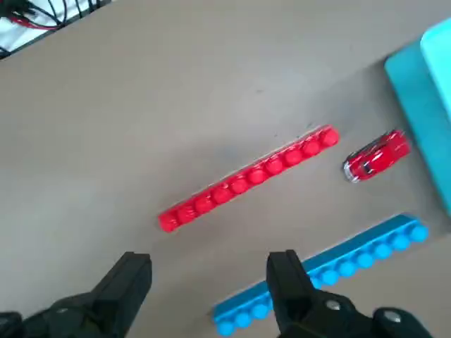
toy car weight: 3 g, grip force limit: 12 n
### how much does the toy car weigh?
3 g

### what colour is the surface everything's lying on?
greyish beige

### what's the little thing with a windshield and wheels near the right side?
a toy car

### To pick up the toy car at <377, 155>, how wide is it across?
5.0 centimetres

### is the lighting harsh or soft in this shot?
it's soft and fairly even, with only faint shadows on the surface.

